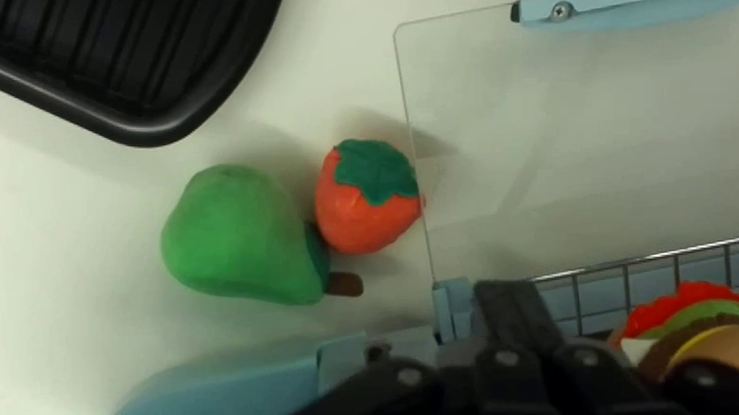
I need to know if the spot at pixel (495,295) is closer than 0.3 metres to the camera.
Yes
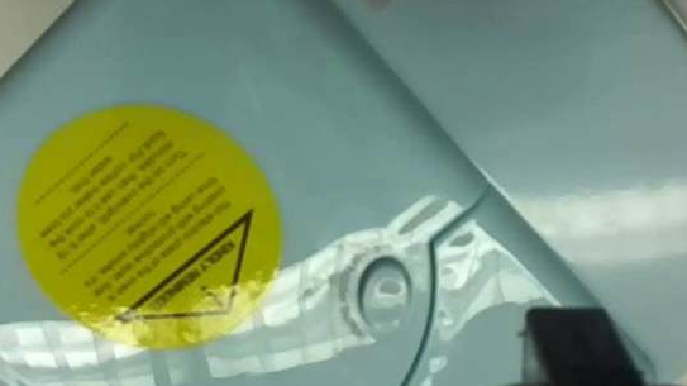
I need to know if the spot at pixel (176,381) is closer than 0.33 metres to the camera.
Yes
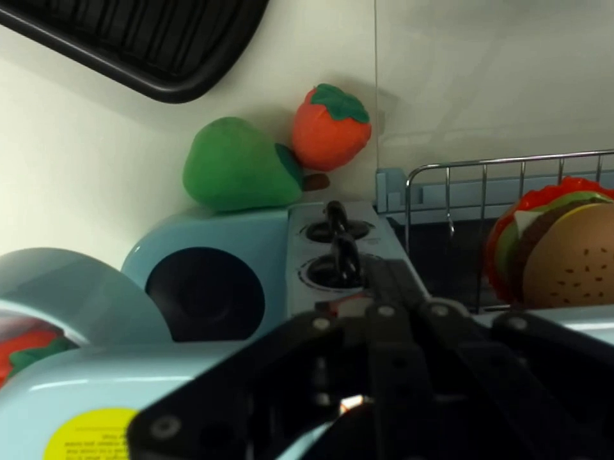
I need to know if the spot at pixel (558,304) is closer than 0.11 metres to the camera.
No
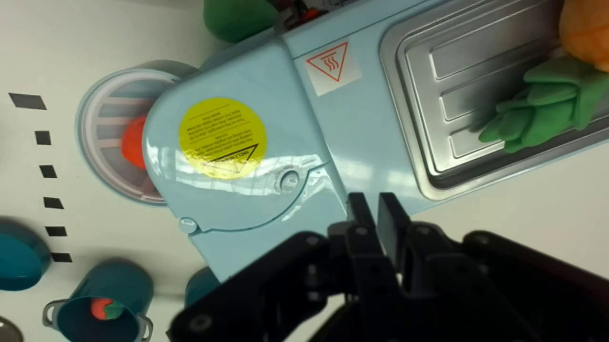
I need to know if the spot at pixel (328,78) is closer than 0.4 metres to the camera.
Yes
